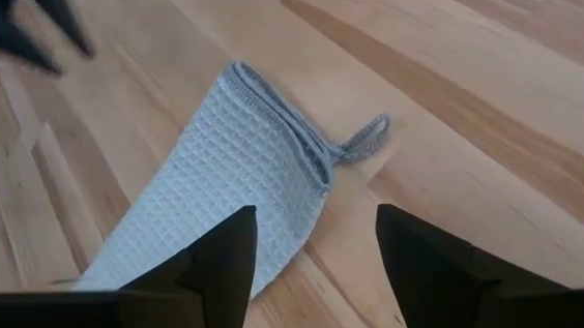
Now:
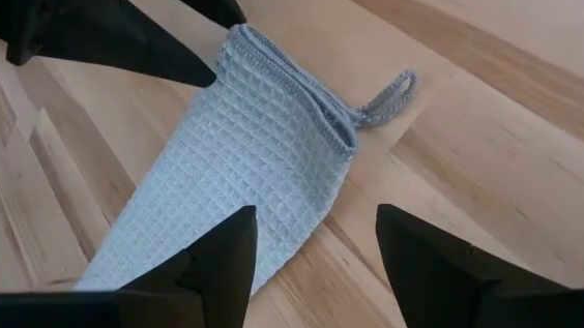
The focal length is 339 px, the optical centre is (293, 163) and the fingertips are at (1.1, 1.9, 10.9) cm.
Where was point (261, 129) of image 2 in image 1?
[248, 159]
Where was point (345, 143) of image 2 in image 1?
[321, 180]
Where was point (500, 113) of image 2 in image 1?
[465, 158]
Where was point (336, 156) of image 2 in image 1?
[313, 191]
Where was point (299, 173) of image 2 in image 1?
[282, 202]
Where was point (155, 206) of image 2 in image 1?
[147, 224]
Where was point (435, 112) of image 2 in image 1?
[407, 153]
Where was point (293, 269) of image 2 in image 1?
[273, 293]
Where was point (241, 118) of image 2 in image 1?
[231, 148]
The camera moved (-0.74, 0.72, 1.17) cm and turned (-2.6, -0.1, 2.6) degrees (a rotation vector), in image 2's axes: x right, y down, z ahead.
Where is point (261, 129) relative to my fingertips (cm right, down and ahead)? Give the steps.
Same point in image 1: (248, 159)
Lens distortion: small
With the camera's turn undone = (248, 159) rotated by (2.6, 0.1, -2.6) degrees = (248, 146)
Shift in y = 146 - 129 = 17 px
Pixels from centre = 146 - 163 = -17 px
Depth = (focal length * move down - pixels from centre * move ahead) / shift = (339 * 0.72 - (-17) * 1.17) / 17 = (244.08 - (-19.89)) / 17 = 263.97 / 17 = 15.5 cm
Right of the camera = (x - centre x) * depth / focal length = (261 - 293) * 15.5 / 339 = -1.5 cm
Down from the camera = (y - centre y) * depth / focal length = (129 - 163) * 15.5 / 339 = -1.6 cm
From the fingertips = (right, down, depth) - fingertips = (-1.5, -1.6, 15.5) - (1.1, 1.9, 10.9) = (-2.6, -3.5, 4.6) cm
Between the fingers? no
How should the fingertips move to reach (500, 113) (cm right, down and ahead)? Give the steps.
Same point in image 1: (465, 158)
Lens distortion: small
With the camera's turn undone = (465, 158) rotated by (2.6, 0.1, -2.6) degrees = (465, 135)
Shift in x = 465 - 500 = -35 px
Pixels from centre = 465 - 293 = 172 px
Depth = (focal length * move right - pixels from centre * move ahead) / shift = (339 * (-0.74) - 172 * 1.17) / (-35) = (-250.86 - 201.24) / (-35) = -452.1 / (-35) = 12.9 cm
Right of the camera = (x - centre x) * depth / focal length = (500 - 293) * 12.9 / 339 = 7.9 cm
Down from the camera = (y - centre y) * depth / focal length = (113 - 163) * 12.9 / 339 = -1.9 cm
From the fingertips = (right, down, depth) - fingertips = (7.9, -1.9, 12.9) - (1.1, 1.9, 10.9) = (6.8, -3.8, 2.0) cm
Between the fingers? no
